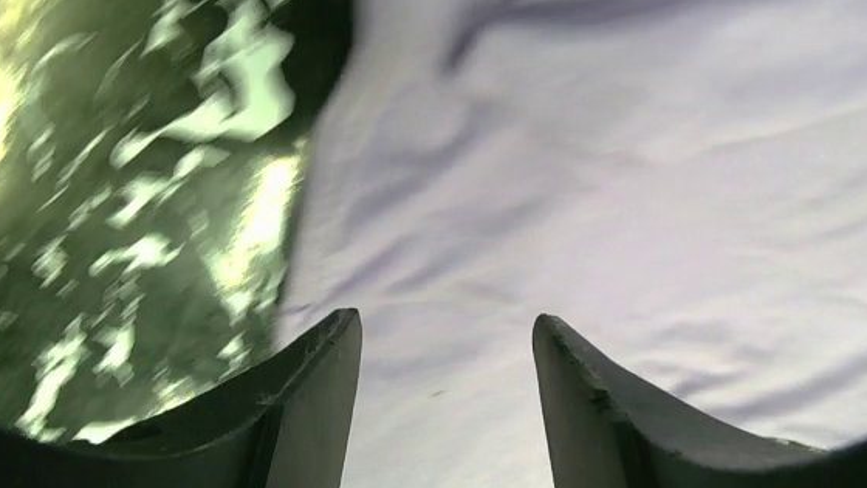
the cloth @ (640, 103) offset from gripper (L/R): 0.069 metres right
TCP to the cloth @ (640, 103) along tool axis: 0.102 metres
